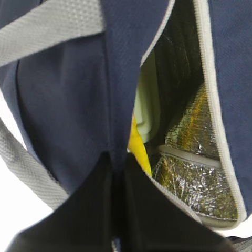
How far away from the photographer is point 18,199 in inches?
11.86

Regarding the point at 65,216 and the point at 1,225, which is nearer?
the point at 65,216

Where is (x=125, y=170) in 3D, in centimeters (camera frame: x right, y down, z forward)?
(0.0, 1.7, 10.1)

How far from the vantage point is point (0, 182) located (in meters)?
0.290

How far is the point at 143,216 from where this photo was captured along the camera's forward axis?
0.231ft

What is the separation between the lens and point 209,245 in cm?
5.6

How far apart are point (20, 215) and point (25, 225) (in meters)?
0.015

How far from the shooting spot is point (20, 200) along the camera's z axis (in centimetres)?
30.3

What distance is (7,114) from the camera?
0.270 metres

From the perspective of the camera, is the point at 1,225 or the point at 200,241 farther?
the point at 1,225

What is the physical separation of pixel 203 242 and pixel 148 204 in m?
0.023

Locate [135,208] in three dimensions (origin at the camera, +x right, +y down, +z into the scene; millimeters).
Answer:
(3, 23, 75)

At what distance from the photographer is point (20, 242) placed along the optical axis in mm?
54

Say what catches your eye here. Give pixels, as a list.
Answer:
- lunch box [147,100]
- grey strap handle [3,132]

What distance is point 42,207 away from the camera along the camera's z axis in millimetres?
315

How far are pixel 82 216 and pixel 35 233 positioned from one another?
0.013 meters
